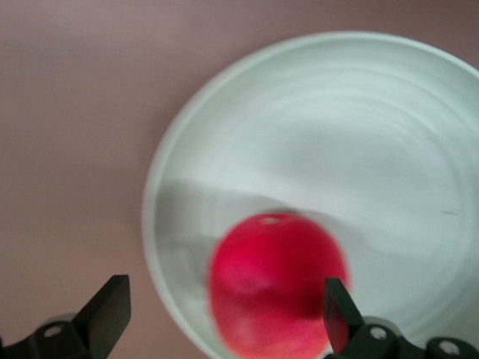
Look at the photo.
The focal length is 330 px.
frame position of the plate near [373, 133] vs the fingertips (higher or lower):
higher
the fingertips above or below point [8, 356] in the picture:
above
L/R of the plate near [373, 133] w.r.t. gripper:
right
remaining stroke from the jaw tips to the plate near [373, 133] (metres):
0.04
